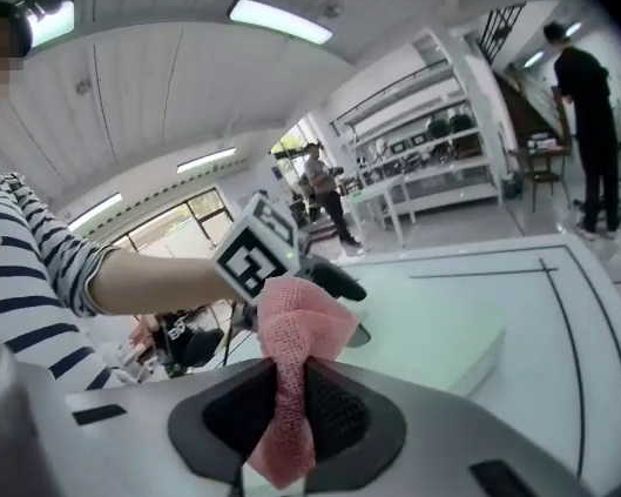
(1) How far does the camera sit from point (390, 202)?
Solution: 206.6 centimeters
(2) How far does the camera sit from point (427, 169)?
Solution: 264.1 centimeters
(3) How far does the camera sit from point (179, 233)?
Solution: 356.2 centimeters
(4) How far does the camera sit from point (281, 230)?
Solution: 17.0 centimeters
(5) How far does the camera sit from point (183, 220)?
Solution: 367.2 centimeters
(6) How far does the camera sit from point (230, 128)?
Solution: 274.4 centimeters
